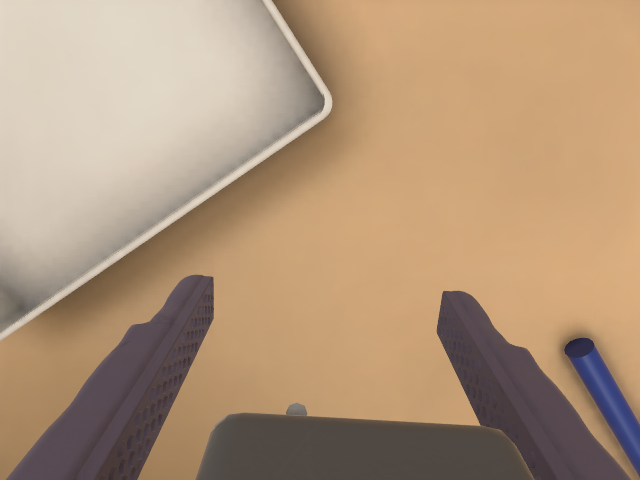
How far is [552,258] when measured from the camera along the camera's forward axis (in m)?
0.32

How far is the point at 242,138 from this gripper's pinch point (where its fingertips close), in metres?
0.16

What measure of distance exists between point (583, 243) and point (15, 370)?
41.8cm

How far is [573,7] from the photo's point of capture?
0.27 metres

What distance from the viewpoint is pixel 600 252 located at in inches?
12.41

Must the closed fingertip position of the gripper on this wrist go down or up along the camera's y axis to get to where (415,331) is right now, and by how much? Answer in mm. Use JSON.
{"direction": "down", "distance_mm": 43}

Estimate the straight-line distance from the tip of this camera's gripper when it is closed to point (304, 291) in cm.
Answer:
16.0

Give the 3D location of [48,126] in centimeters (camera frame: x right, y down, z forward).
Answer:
(-17.0, -7.1, 29.0)

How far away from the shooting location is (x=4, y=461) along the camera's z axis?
37.2 cm

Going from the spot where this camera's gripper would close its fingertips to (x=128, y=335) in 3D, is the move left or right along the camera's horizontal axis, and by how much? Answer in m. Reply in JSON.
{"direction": "left", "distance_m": 0.053}

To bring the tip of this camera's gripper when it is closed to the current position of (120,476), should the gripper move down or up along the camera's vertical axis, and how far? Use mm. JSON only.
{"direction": "down", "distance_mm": 22}

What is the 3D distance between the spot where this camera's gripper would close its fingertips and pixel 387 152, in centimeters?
15.7

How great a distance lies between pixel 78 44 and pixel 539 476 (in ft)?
1.01

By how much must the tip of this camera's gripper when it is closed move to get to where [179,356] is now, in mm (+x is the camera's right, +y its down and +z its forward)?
(-40, 8, -43)

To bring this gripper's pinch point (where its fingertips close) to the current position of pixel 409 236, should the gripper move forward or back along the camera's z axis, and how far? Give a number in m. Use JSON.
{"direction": "forward", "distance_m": 0.146}

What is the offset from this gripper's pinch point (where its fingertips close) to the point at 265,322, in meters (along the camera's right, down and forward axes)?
(-0.042, 0.036, 0.166)

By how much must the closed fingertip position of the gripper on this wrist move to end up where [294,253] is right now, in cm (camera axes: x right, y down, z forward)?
(-2.0, -1.4, 15.1)

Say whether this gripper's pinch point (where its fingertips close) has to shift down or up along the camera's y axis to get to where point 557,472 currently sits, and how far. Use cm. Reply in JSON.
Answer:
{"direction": "down", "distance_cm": 2.0}

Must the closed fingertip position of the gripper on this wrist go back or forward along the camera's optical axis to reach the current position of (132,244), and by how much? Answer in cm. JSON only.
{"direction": "forward", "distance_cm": 9.7}

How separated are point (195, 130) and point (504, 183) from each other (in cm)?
20.1
